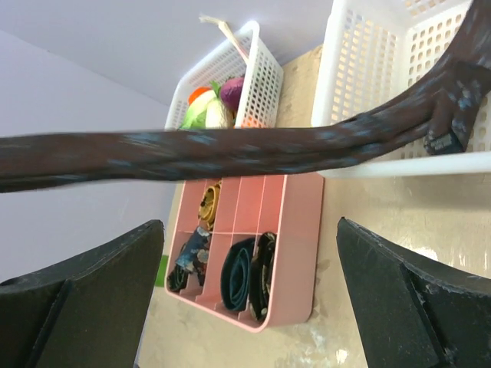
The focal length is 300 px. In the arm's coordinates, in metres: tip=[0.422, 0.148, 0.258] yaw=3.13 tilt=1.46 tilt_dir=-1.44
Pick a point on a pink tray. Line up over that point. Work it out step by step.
Pink tray: at (281, 205)
Going straight down, the gripper lands at: (451, 285)
Error right in the picture ≈ -0.126 m
Error up in the picture ≈ 0.105 m
Picture right, in the arm's axes = (cos(yaw), sin(yaw)) = (cos(3.13), sin(3.13)) = (-1.000, 0.012)
Picture up, in the arm's axes = (-sin(yaw), cos(yaw)) = (-0.012, -1.000)
Move = error right * picture right + error up * picture up = -0.126 * (-1.000, 0.012) + 0.105 * (-0.012, -1.000) = (0.125, -0.107) m
Goal = tip + move = (0.422, 0.148) + (0.125, -0.107) = (0.547, 0.041) m
Length of the move = sqrt(0.125^2 + (-0.107)^2) = 0.165 m
Lined up already (within 0.02 m)? 0.165 >= 0.02, so no
